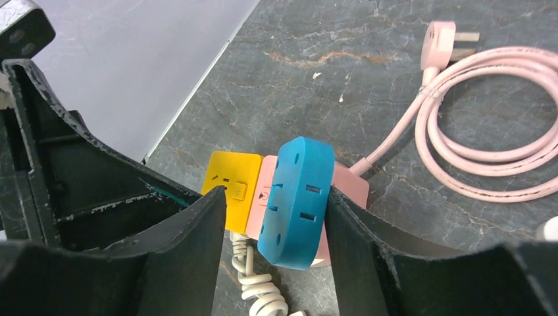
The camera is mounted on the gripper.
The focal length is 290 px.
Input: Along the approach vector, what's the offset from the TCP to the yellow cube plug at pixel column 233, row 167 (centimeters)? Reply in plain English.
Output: The axial distance from the jaws to the yellow cube plug at pixel column 233, row 167 is 5.3 cm.
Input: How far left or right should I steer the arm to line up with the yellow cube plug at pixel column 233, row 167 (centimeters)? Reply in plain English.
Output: The TCP must translate sideways to align with the yellow cube plug at pixel column 233, row 167, by 3.3 cm to the left.
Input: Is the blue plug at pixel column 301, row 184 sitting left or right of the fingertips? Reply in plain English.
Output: Horizontally, the blue plug at pixel column 301, row 184 is offset from the gripper to the right.
